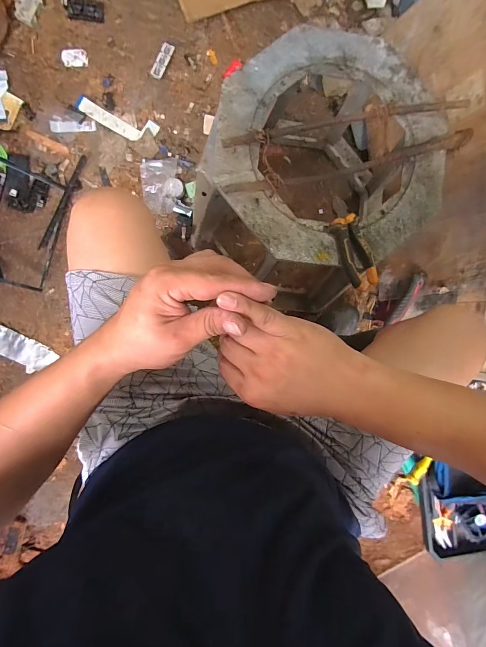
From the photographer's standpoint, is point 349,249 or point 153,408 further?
point 349,249

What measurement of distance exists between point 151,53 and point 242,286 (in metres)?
0.979

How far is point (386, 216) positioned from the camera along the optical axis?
565mm

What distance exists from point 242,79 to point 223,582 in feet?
2.147

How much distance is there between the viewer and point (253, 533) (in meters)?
0.244

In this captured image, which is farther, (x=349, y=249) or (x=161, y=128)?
(x=161, y=128)

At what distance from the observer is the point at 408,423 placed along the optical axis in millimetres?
244

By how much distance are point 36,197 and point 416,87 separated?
2.813 ft

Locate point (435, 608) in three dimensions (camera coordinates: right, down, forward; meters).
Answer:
(0.555, 0.824, 0.948)

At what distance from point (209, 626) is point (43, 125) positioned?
3.447 feet

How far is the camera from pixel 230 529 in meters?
0.245

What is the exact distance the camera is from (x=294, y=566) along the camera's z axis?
0.221 metres

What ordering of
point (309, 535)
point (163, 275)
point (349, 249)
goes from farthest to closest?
1. point (349, 249)
2. point (309, 535)
3. point (163, 275)

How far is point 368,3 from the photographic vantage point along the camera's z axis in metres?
0.992

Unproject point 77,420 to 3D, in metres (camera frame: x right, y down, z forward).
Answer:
(-0.137, 0.080, 0.272)

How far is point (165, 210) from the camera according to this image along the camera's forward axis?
870 millimetres

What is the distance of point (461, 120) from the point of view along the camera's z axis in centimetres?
74.6

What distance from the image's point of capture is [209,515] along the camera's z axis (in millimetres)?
256

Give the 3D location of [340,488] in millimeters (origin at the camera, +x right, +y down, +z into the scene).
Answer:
(124, 212, 421)

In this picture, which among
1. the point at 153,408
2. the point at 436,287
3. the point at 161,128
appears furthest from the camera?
the point at 161,128

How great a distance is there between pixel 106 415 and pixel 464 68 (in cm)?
100.9

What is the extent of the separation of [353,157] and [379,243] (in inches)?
18.63

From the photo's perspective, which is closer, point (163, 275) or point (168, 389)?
point (163, 275)
